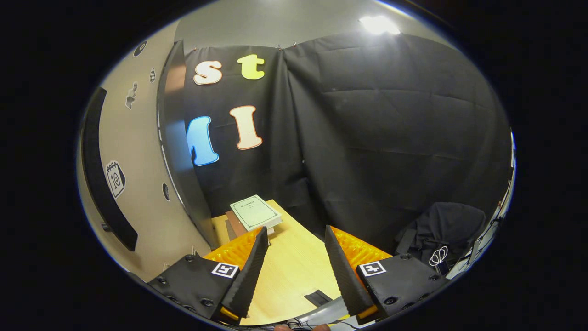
1. Depth reading at the spot at (382, 98)? Roughly is fine. Write numbers in words.
fifty-three centimetres
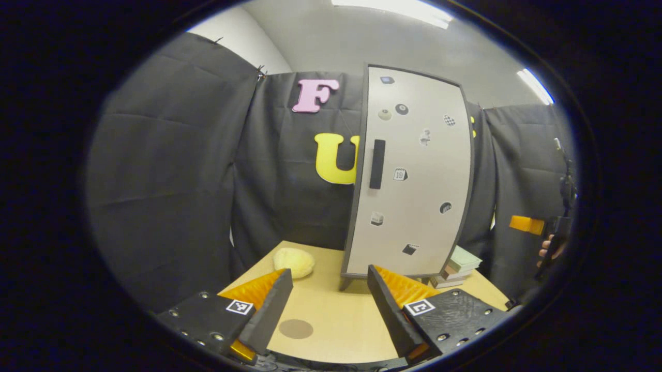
2. Depth reading at the spot at (353, 140)? Roughly is fine. Write numbers in words.
ninety-four centimetres
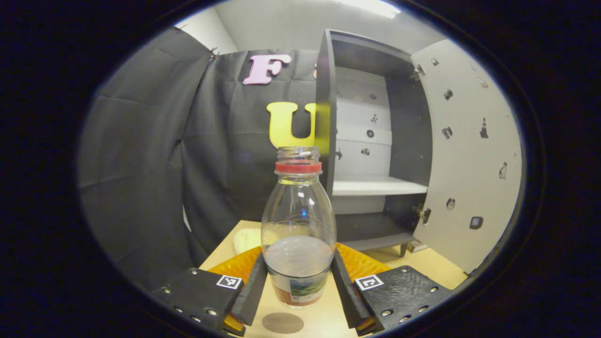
3. Depth reading at the spot at (283, 89)? Roughly is fine. Write numbers in words.
seventy-nine centimetres
